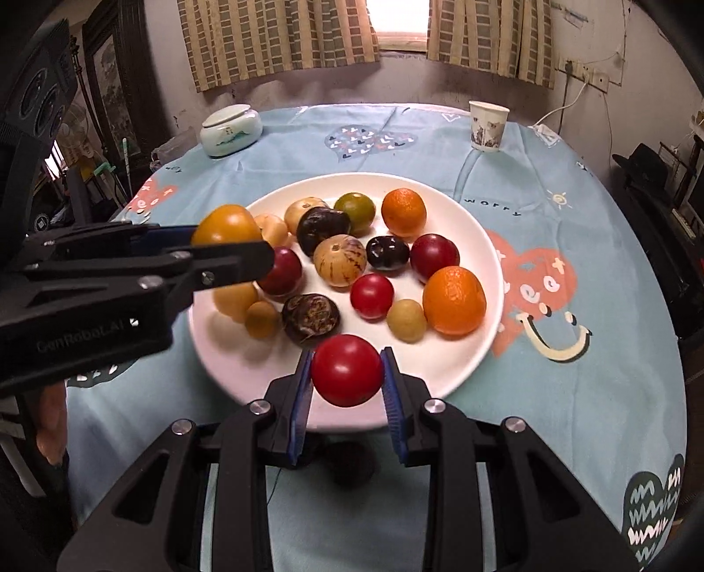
Input: Distance of the surface at <286, 144> from the lens?
Output: The range from the camera to the surface at <286, 144> is 44.4 cm.
Input: Can you estimate how far the surface at <369, 349> is from the surface at <286, 144>?
Output: The distance separating the surface at <286, 144> and the surface at <369, 349> is roughly 46.1 cm.
Input: I need to know which of the surface at <543, 231> and the surface at <196, 119> is farther from the camera.
Output: When the surface at <543, 231> and the surface at <196, 119> are compared by camera distance, the farther is the surface at <196, 119>.
Input: When you look at this photo, can you tell me which of the two, the surface at <177, 211> or the surface at <529, 273>, is positioned farther away from the camera that took it?
Output: In this photo, of the surface at <177, 211> and the surface at <529, 273>, the more distant one is the surface at <177, 211>.
Input: Which is further into the scene, the surface at <339, 308> or the surface at <369, 349>?
Output: Of the surface at <339, 308> and the surface at <369, 349>, the one sitting further away is the surface at <339, 308>.
